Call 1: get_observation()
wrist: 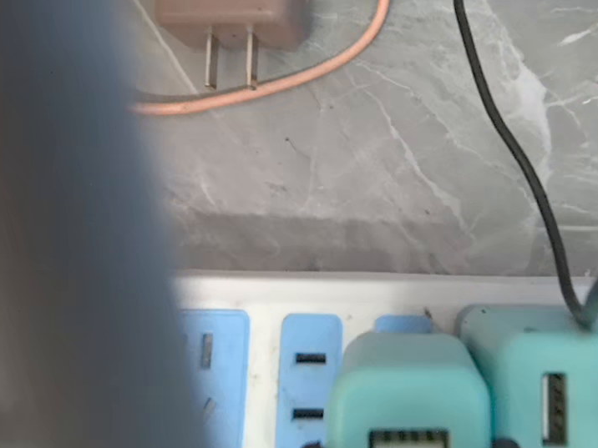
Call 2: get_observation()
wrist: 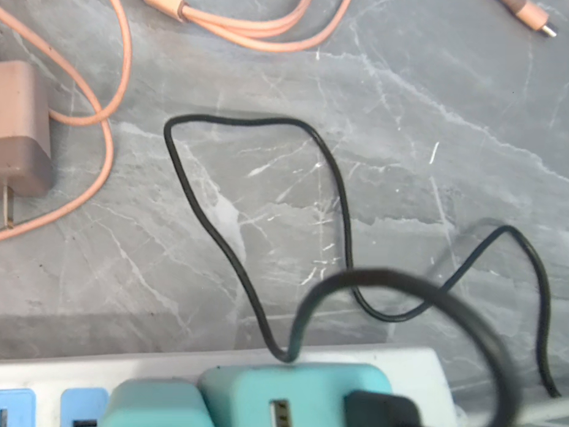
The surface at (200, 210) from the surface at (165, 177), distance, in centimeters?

roughly 2.2 cm

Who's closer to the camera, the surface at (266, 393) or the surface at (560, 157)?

the surface at (266, 393)

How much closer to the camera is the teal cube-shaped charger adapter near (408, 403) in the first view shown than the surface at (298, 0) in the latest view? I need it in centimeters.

14.6 cm

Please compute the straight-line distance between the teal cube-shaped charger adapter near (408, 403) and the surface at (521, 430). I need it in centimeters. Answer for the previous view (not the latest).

roughly 3.1 cm

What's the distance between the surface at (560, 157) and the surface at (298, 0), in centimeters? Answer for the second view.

roughly 14.6 cm

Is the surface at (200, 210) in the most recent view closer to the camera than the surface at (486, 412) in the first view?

no

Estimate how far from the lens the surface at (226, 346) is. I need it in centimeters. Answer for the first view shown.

roughly 15.7 cm

